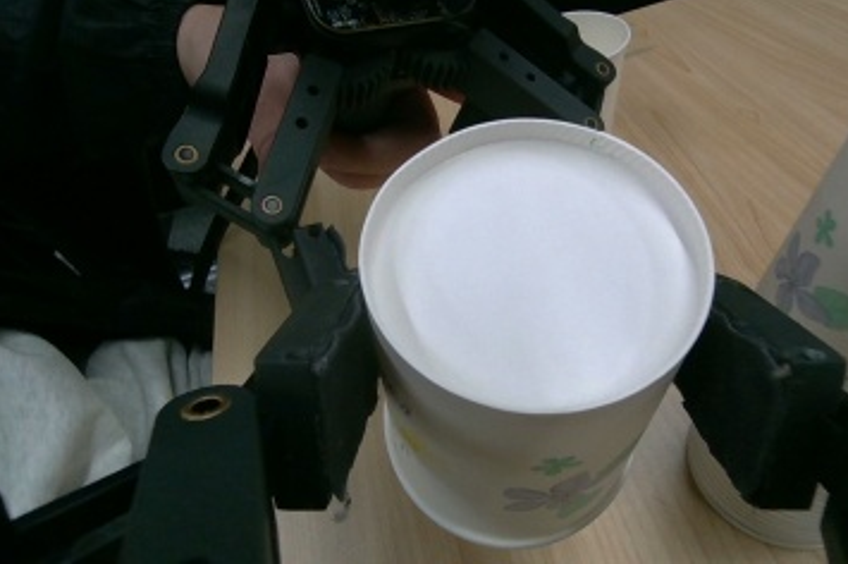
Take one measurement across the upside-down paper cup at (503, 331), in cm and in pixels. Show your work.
Real span ≈ 8.4 cm
Edges: (416, 504), (604, 135)
Span in pixels = √((604 − 416)² + (504 − 135)²) = 414 px
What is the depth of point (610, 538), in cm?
22.2
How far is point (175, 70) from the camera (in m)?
0.230
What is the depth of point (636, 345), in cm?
7.7
